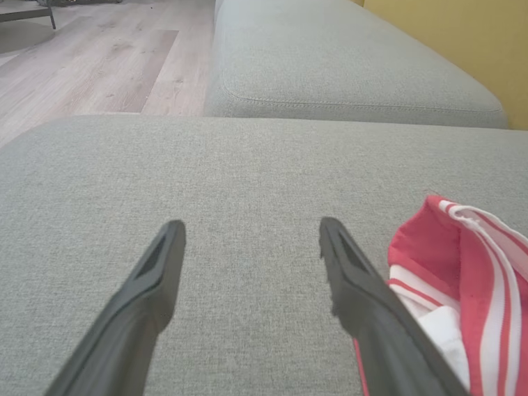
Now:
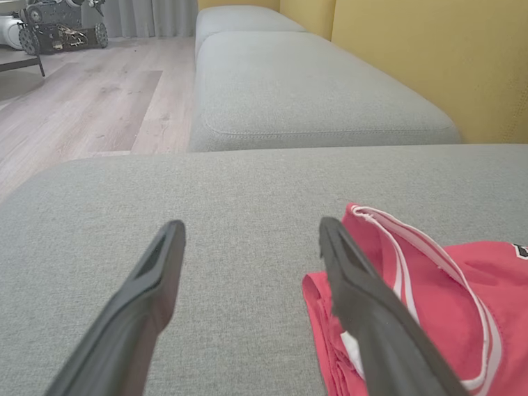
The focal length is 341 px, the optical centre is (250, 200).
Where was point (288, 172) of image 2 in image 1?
[321, 148]
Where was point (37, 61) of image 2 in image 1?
[48, 12]
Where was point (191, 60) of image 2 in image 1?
[210, 20]
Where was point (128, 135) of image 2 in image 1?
[139, 96]
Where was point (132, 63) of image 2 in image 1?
[147, 21]
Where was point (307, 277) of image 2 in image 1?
hidden
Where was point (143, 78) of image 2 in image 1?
[158, 37]
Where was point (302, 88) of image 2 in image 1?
[335, 53]
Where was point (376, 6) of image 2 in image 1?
out of view
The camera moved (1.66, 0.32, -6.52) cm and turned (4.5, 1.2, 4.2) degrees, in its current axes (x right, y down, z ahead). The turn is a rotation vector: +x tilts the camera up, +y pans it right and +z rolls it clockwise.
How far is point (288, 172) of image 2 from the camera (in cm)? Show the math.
Same point in image 1: (321, 148)
Lens distortion: small
Without the rotation = (321, 148) rotated by (-4.5, -1.2, -4.2) degrees = (310, 171)
Parallax in x = 310 - 288 = 22 px
Pixels from centre = 310 - 250 = 60 px
Depth = (focal length * move right - pixels from centre * move ahead) / parallax = (341 * 1.66 - 60 * (-6.52)) / 22 = (566.06 - (-391.2)) / 22 = 957.26 / 22 = 43.5 cm
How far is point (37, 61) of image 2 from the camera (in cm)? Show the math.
Same point in image 1: (48, 12)
Lens distortion: small
Without the rotation = (48, 12) rotated by (-4.5, -1.2, -4.2) degrees = (34, 58)
Parallax in x = 34 - 37 = -3 px, too small to triangulate
Depth ~ 212.1 cm
